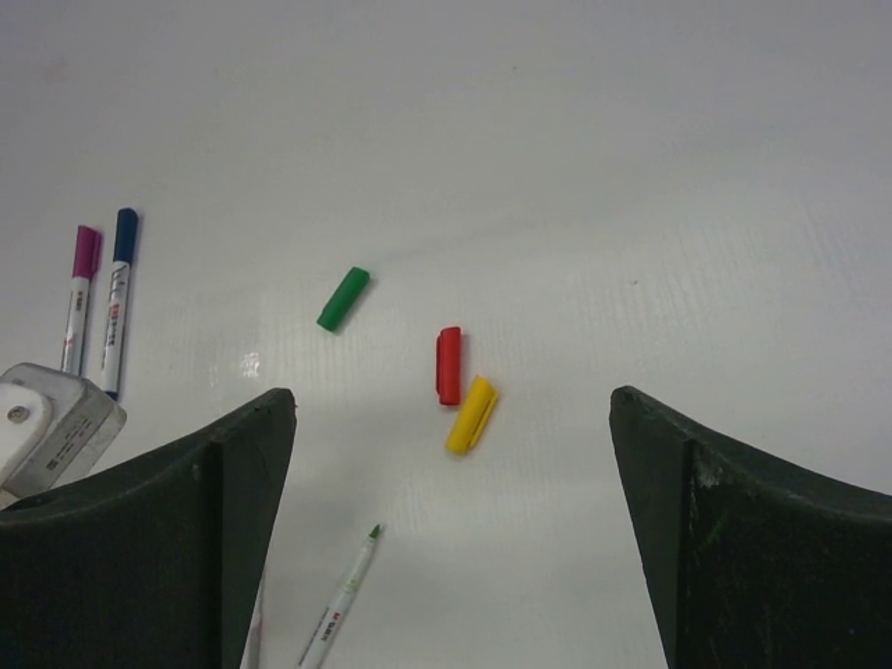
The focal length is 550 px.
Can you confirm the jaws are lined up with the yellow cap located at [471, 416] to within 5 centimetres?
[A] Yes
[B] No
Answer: [B]
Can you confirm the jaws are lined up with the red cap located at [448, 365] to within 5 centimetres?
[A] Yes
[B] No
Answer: [B]
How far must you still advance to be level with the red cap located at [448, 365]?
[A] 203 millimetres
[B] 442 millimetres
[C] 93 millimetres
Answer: [C]
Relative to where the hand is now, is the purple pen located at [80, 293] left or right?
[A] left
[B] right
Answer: [A]
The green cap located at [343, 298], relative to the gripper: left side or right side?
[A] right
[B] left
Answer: [B]
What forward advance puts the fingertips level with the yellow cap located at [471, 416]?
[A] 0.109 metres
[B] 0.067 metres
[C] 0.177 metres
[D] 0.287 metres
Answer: [B]
